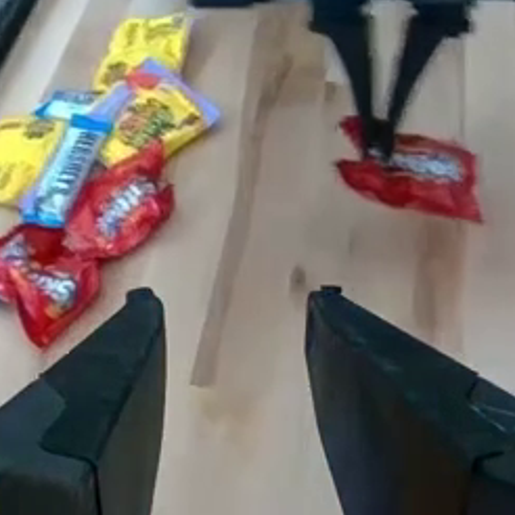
the red packet at pixel column 124, row 204 grasp width ... 0.07 m.
